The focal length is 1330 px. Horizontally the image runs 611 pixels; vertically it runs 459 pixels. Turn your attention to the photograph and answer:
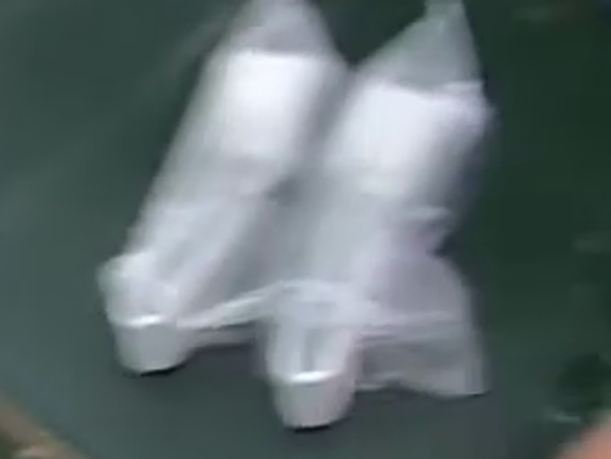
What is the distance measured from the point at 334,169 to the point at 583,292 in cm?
14.0

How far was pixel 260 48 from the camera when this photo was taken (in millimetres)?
596

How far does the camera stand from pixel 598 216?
660 mm

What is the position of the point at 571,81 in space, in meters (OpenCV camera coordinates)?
(0.143, -0.079, 0.712)

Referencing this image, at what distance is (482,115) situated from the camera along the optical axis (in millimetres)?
584

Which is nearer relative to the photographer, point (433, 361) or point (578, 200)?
point (433, 361)

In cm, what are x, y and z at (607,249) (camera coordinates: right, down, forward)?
(14.5, 0.9, 64.4)

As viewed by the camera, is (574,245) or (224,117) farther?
(574,245)

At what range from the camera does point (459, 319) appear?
55.4 cm

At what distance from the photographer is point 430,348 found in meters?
0.56

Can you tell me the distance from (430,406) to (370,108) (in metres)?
0.13

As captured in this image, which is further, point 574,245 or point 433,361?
point 574,245

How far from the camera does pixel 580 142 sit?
684 mm

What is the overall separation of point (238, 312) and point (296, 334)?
0.03 m

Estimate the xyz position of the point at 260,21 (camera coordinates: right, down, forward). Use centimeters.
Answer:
(-2.0, -9.4, 59.7)

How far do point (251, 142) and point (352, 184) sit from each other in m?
0.05

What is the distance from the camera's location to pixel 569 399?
581mm

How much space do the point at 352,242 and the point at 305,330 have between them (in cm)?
4.5

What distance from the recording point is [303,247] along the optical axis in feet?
1.87

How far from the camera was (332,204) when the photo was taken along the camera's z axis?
0.58 metres

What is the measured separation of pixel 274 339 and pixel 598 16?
28.9 centimetres
